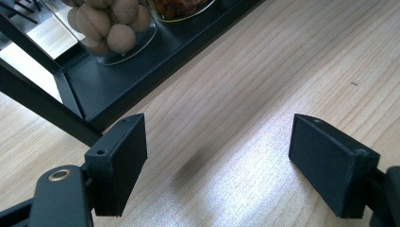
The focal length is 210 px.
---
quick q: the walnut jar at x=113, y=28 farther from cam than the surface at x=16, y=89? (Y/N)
Y
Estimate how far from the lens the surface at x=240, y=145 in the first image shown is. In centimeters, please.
~17.6cm
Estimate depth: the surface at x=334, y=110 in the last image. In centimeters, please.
~16.8cm
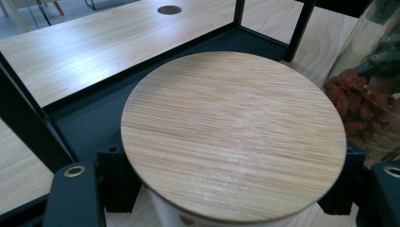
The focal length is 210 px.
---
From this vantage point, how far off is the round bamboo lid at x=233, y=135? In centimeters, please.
~6.9cm
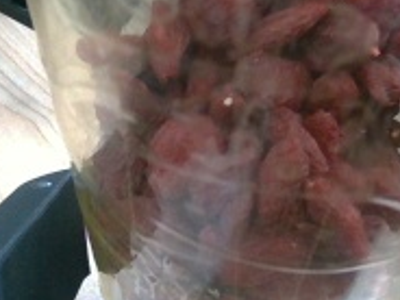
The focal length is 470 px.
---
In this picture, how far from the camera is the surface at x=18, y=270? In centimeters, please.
~7.2cm
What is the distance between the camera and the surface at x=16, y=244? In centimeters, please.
~7.2cm
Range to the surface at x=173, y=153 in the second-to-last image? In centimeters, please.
~6.4cm
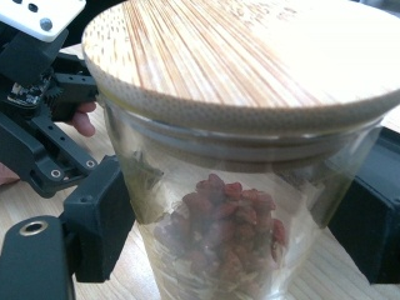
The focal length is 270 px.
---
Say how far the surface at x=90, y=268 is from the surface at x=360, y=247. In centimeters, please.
~7.6cm
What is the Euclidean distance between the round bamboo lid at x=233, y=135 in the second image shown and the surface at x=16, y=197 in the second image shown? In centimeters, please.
~19.1cm
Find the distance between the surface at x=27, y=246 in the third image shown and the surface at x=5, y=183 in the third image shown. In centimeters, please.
~11.7cm
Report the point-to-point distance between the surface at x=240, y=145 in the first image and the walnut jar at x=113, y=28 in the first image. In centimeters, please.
~20.5cm
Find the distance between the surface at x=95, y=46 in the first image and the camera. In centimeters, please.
~25.5cm
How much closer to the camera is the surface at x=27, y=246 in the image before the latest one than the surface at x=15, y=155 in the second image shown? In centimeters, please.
11.3cm
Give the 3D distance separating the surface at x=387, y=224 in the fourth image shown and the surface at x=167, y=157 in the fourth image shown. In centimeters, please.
~5.8cm
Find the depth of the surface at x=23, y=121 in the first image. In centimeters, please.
~29.8cm
